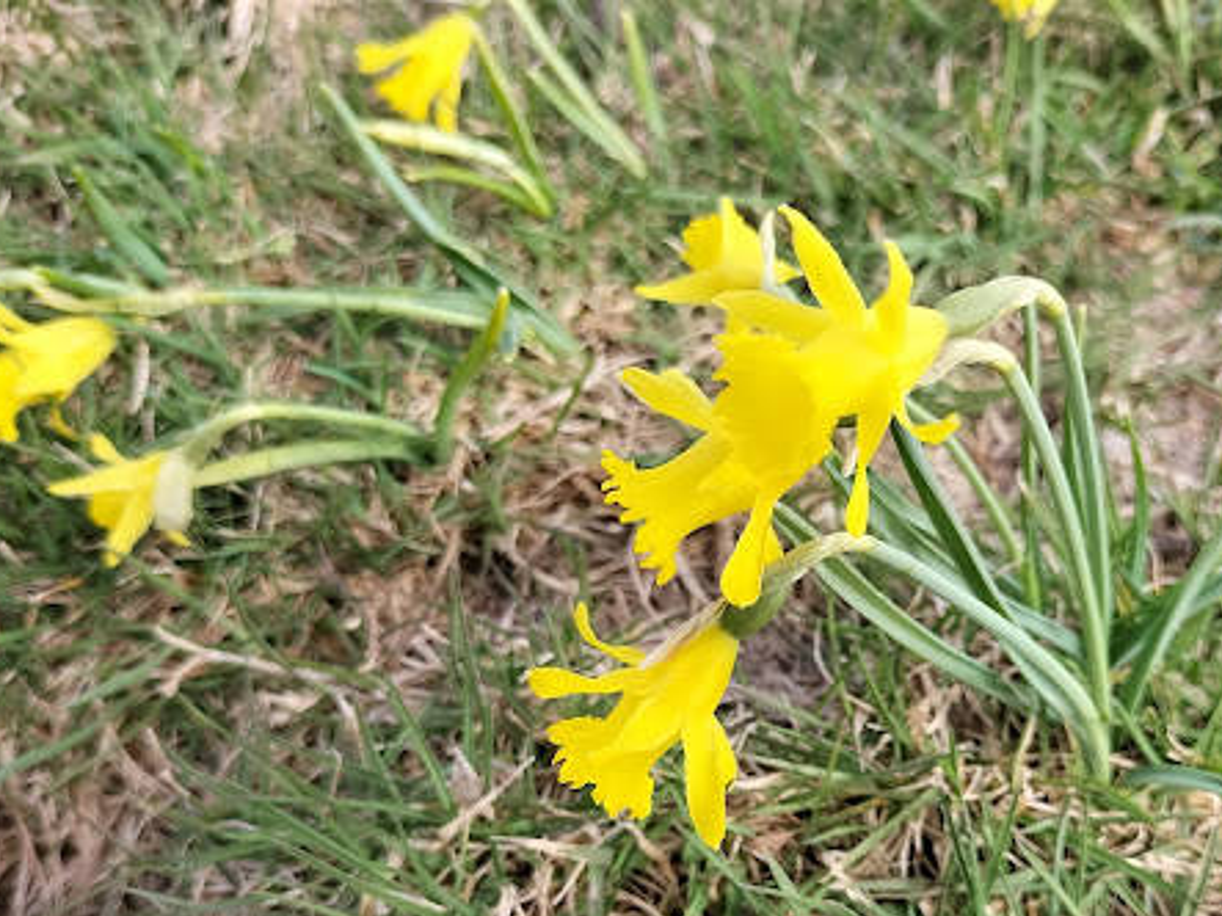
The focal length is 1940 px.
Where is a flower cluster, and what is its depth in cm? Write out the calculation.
Location: (740, 481)
Endpoints: (613, 812), (828, 244)
Apparent size = √((828 - 613)² + (812 - 244)²) = 607 px
Actual size ≈ 10.0 cm
Distance = focal length × actual size / apparent size = 1940 × 10.0 / 607 = 32.0 cm
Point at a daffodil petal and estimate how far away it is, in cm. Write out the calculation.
Location: (707, 776)
Endpoints: (707, 715), (710, 845)
Apparent size = √((710 - 707)² + (845 - 715)²) = 130 px
Actual size ≈ 2.3 cm
Distance = focal length × actual size / apparent size = 1940 × 2.3 / 130 = 34.3 cm
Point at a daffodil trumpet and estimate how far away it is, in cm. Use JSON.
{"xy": [15, 354], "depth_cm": 44.2}
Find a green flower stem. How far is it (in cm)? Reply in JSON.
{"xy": [172, 299], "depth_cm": 44.6}
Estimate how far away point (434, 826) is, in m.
0.426
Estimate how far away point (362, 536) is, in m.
0.476
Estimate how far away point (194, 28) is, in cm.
56.0
